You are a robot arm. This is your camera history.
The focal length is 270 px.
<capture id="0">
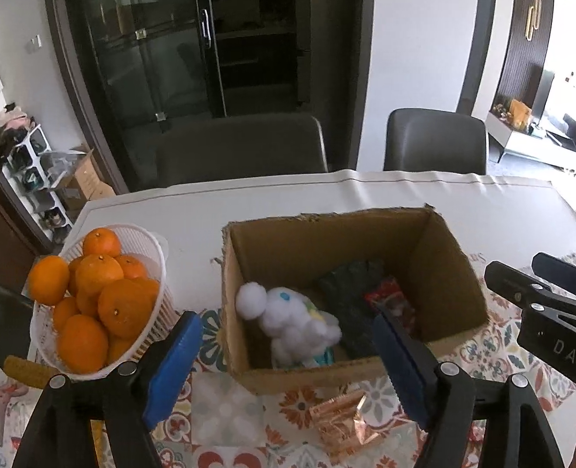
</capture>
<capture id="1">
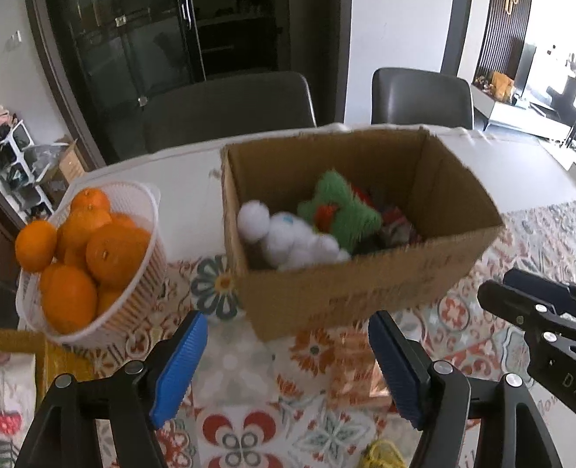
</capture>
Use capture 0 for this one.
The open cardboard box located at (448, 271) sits 25.2 centimeters from the camera.
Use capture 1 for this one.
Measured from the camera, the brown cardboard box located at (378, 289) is 20.6 centimeters away.
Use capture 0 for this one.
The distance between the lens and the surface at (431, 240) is 28.3 centimeters.
